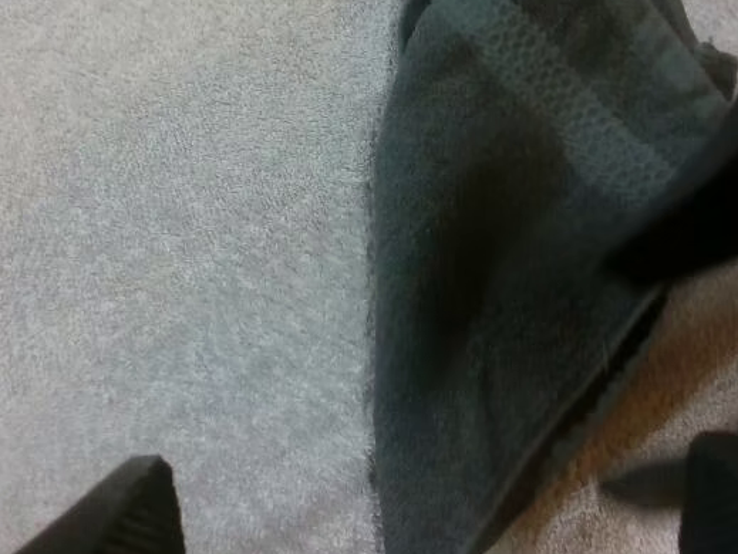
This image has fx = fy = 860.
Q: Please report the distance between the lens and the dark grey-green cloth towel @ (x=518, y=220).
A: approx. 350 millimetres
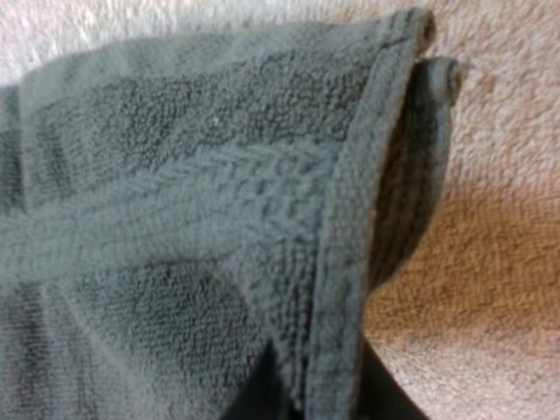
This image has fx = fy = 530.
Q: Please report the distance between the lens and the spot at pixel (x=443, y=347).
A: approx. 192 millimetres
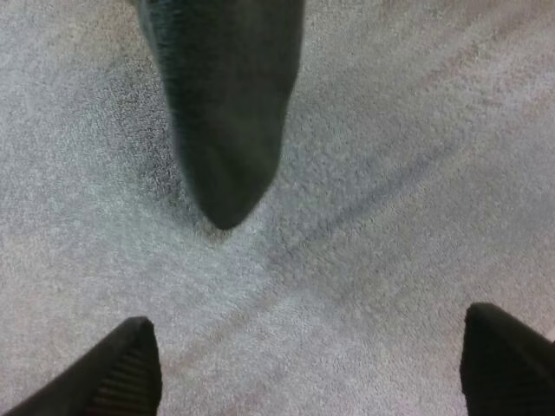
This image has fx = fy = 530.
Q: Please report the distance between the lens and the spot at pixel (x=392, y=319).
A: approx. 351 millimetres
